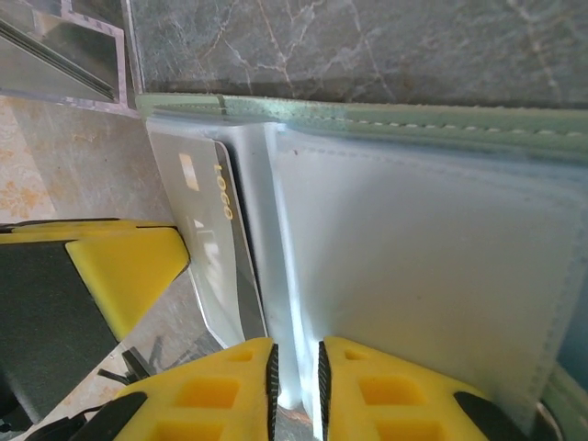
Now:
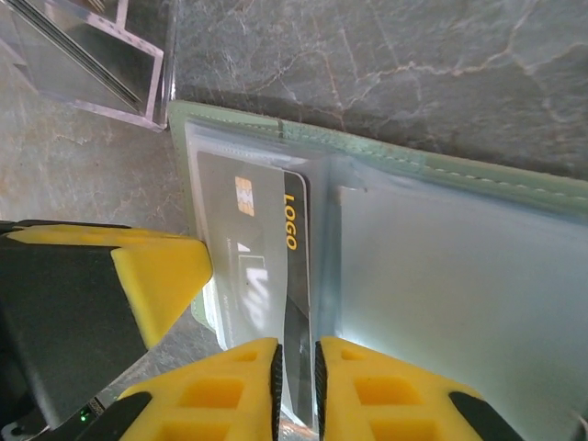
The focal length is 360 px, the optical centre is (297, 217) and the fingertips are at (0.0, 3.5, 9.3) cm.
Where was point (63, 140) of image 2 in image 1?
[79, 139]
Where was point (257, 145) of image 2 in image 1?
[199, 122]
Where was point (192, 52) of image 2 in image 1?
[147, 25]
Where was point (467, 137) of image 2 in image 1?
[418, 68]
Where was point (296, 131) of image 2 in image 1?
[236, 106]
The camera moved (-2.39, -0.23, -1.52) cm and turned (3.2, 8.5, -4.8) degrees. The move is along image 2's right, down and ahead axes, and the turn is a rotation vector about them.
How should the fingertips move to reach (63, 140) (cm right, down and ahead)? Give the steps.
Match in image 1: (79, 139)
Lens distortion: small
With the camera's turn undone = (79, 139) rotated by (-3.2, -8.5, 4.8) degrees = (9, 131)
Shift in x = 9 − 63 = -54 px
Pixels from centre = 9 − 297 = -288 px
Depth = (focal length × move right − pixels from centre × move ahead) / shift = (360 × (-2.39) − (-288) × (-1.52)) / (-54) = (-860.4 − 437.76) / (-54) = -1298.16 / (-54) = 24.0 cm
Right of the camera = (x − centre x) × depth / focal length = (63 − 297) × 24.0 / 360 = -15.6 cm
Down from the camera = (y − centre y) × depth / focal length = (140 − 217) × 24.0 / 360 = -5.1 cm
From the fingertips = (right, down, depth) − fingertips = (-15.6, -5.1, 24.0) − (0.0, 3.5, 9.3) = (-15.6, -8.6, 14.7) cm
Between the fingers? no
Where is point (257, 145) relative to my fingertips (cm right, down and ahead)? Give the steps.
Match in image 1: (199, 122)
Lens distortion: small
With the camera's turn undone = (199, 122) rotated by (-3.2, -8.5, 4.8) degrees = (149, 129)
Shift in x = 149 − 257 = -108 px
Pixels from centre = 149 − 297 = -148 px
Depth = (focal length × move right − pixels from centre × move ahead) / shift = (360 × (-2.39) − (-148) × (-1.52)) / (-108) = (-860.4 − 224.96) / (-108) = -1085.36 / (-108) = 10.0 cm
Right of the camera = (x − centre x) × depth / focal length = (257 − 297) × 10.0 / 360 = -1.1 cm
Down from the camera = (y − centre y) × depth / focal length = (145 − 217) × 10.0 / 360 = -2.0 cm
From the fingertips = (right, down, depth) − fingertips = (-1.1, -2.0, 10.0) − (0.0, 3.5, 9.3) = (-1.1, -5.5, 0.7) cm
Between the fingers? no
